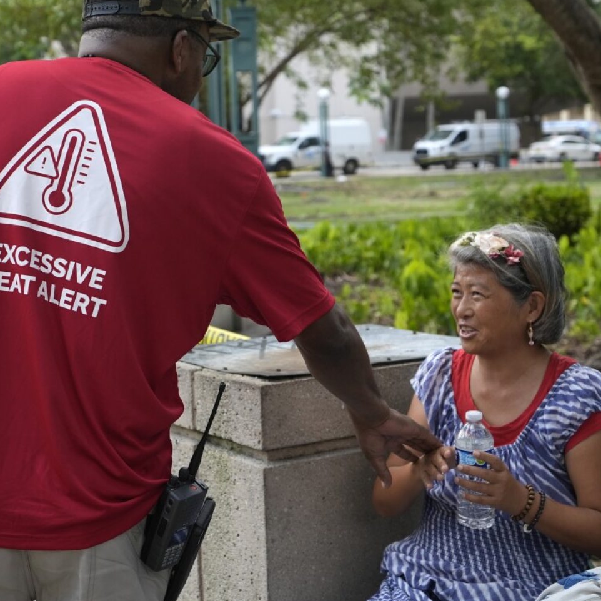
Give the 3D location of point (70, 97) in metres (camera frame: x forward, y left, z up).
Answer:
(1.98, 0.44, 0.39)

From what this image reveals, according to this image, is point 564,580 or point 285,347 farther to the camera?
point 285,347

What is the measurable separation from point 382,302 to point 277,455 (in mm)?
4988

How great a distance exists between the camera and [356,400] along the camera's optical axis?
2.25 metres

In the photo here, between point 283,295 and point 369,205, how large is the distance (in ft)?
73.4

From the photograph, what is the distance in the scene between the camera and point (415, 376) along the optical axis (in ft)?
10.0

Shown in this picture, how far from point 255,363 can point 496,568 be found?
973 mm

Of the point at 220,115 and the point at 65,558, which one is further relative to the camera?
the point at 220,115

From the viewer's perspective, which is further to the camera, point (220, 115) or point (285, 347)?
point (220, 115)

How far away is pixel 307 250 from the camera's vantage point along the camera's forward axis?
35.1 ft

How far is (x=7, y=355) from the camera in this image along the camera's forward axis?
193cm

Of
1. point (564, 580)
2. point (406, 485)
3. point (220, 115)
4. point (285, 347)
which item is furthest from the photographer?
point (220, 115)

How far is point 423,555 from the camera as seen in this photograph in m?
2.87

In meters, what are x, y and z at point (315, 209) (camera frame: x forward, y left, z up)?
(23.50, -0.33, 2.04)

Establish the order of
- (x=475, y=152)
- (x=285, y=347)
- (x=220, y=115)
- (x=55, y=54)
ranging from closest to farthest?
(x=285, y=347) < (x=220, y=115) < (x=55, y=54) < (x=475, y=152)

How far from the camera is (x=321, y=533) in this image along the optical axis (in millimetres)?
3101

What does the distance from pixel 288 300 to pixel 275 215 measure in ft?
0.56

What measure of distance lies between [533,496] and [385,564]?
0.54 m

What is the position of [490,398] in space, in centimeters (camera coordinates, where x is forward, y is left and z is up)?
(287, -52, -27)

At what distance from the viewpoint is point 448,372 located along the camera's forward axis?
9.79 feet

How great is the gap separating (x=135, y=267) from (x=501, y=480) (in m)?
1.13

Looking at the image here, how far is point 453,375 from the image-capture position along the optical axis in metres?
2.98

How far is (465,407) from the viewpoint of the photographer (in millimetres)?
2887
